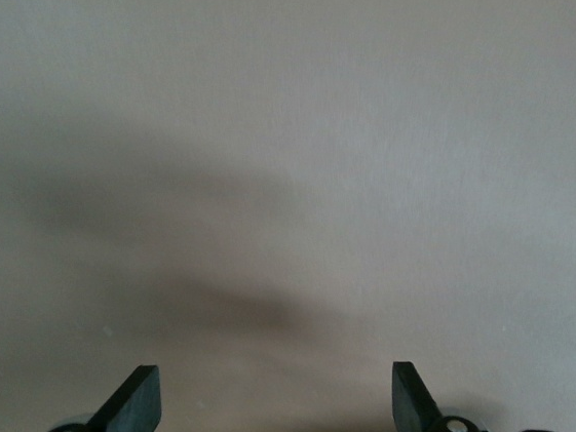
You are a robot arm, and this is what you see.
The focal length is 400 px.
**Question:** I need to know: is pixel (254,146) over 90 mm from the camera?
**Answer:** Yes.

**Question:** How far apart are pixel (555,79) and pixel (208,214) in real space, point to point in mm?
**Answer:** From pixel (555,79) to pixel (208,214) it is 196 mm.

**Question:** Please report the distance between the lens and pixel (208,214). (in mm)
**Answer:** The z-distance from the camera to pixel (208,214) is 203 mm.

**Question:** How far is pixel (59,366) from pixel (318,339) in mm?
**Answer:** The distance separating pixel (59,366) and pixel (318,339) is roughly 137 mm.

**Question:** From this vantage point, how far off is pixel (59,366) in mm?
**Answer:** The camera depth at pixel (59,366) is 209 mm.

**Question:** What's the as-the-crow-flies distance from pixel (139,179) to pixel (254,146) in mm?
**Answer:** Pixel (254,146) lies at a distance from pixel (139,179) of about 59 mm.

